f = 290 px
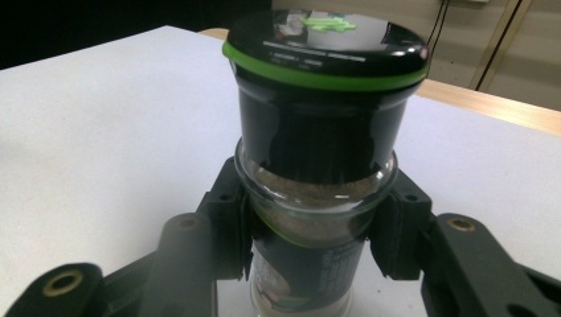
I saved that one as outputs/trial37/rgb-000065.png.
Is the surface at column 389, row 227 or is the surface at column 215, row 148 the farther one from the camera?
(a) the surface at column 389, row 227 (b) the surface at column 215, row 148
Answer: b
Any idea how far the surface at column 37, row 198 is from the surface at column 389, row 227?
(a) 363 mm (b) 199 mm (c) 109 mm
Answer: b
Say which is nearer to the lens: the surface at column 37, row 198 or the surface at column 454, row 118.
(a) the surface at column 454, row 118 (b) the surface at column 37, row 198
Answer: b
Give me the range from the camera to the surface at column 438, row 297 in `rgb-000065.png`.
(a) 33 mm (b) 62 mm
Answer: b
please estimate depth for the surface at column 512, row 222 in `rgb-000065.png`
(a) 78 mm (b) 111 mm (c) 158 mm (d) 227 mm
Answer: c
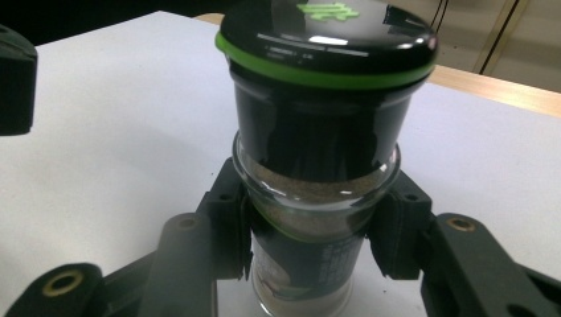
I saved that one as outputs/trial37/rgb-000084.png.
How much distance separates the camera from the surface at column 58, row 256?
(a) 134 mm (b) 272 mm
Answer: a
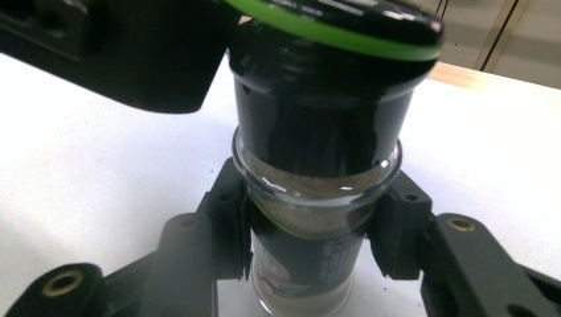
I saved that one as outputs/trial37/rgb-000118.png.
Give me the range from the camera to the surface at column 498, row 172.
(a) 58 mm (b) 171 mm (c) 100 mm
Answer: b
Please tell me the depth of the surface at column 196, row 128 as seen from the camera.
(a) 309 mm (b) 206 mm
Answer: b
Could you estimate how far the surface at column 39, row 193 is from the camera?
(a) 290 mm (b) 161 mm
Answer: b
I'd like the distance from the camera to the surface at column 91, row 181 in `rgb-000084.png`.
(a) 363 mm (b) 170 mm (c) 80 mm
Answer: b
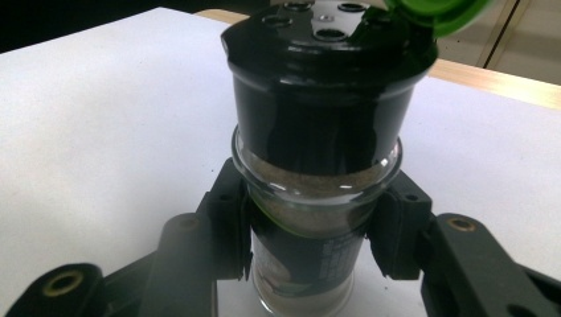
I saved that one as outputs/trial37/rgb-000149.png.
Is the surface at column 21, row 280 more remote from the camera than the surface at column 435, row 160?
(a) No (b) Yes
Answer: a
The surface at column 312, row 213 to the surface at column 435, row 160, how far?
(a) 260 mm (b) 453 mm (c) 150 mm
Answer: c
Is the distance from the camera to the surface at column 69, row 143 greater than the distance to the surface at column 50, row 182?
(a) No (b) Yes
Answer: b
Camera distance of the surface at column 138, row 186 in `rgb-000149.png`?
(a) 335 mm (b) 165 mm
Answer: b
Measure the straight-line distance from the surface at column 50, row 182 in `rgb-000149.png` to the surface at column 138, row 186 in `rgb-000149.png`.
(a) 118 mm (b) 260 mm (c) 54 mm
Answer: c
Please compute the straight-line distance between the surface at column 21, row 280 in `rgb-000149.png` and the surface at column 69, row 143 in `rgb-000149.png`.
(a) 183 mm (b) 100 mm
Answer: b
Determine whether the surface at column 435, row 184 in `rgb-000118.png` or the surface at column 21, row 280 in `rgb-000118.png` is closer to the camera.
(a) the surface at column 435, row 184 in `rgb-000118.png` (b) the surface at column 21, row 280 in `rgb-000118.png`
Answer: b
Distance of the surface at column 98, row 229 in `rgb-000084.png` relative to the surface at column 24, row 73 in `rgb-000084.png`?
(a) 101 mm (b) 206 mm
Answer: a
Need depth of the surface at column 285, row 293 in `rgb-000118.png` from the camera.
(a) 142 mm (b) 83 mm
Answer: b
